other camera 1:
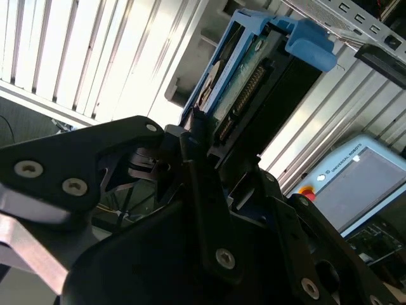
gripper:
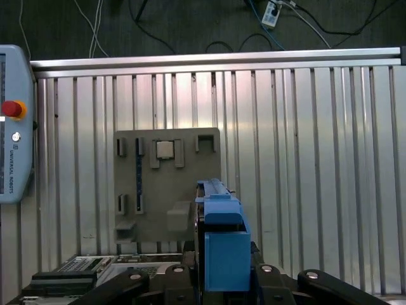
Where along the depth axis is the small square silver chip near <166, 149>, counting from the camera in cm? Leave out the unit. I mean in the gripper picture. 48.4
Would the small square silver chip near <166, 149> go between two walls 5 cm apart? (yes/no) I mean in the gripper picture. yes
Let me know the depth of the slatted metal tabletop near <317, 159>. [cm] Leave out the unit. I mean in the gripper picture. 50.3
